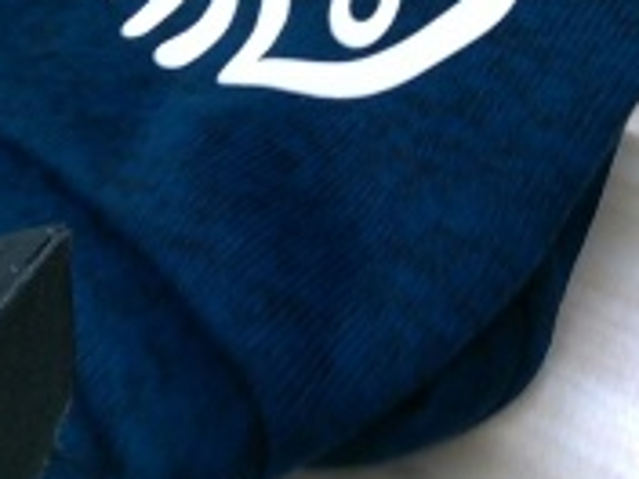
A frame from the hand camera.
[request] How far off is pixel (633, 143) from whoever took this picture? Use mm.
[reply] Pixel (633, 143) sits about 200 mm away.
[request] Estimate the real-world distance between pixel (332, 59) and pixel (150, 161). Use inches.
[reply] Roughly 1.9 in.
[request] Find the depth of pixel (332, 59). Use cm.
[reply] Looks like 18.1 cm.
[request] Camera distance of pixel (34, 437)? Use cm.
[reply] 8.3 cm or so.
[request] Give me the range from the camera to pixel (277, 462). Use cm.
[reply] Approximately 13.9 cm.
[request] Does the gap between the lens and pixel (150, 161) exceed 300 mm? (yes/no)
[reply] no
